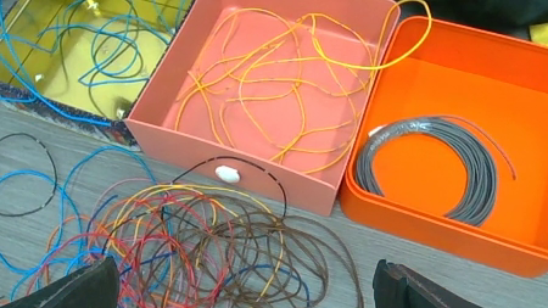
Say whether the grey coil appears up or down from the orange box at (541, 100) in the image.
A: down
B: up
A
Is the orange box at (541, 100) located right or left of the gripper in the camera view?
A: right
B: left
A
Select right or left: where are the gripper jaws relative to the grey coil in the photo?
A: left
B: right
A
